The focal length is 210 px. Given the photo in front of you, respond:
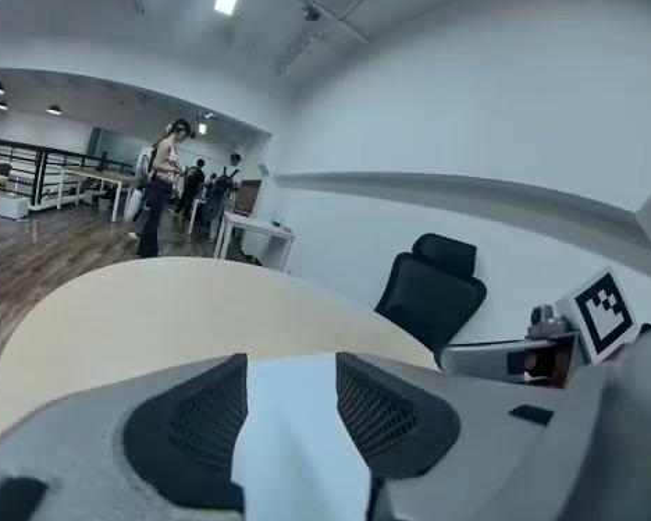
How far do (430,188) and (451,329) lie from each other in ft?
2.747

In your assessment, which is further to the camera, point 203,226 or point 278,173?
point 203,226

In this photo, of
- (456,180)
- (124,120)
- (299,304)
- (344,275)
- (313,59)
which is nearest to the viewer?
(299,304)

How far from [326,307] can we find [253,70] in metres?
3.669

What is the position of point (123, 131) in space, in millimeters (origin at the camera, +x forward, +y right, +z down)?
(2687, -4120, -2725)

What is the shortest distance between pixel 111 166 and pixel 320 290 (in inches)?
225.37

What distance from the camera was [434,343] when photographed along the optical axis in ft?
3.125

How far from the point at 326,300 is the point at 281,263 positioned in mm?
1842

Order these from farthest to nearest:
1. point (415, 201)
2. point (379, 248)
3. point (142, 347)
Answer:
point (379, 248), point (415, 201), point (142, 347)

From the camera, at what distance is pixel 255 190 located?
3.704 metres

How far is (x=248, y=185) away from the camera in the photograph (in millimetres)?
3908

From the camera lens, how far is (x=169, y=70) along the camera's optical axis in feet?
5.777

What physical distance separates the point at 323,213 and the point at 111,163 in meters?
5.164

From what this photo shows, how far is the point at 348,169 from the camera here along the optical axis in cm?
169.0

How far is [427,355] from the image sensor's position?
619 millimetres

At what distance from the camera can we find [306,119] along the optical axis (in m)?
2.475

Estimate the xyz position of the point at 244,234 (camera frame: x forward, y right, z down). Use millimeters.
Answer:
(3871, -1581, -503)

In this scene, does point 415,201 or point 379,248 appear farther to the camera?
point 379,248

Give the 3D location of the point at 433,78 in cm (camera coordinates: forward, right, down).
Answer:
(111.2, 79.2, -121.0)

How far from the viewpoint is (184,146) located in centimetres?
374.1

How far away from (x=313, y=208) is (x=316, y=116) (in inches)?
46.68

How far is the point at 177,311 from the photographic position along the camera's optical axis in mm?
371
